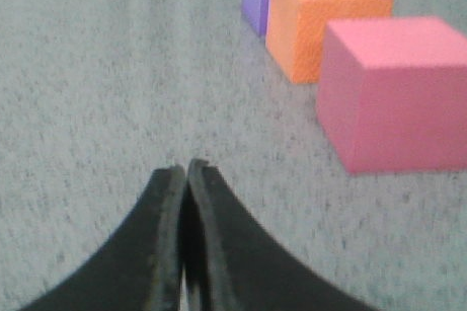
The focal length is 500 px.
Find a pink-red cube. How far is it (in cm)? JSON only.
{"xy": [407, 86], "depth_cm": 21.8}
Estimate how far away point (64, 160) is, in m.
0.256
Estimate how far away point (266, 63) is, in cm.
35.6
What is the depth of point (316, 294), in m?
0.067
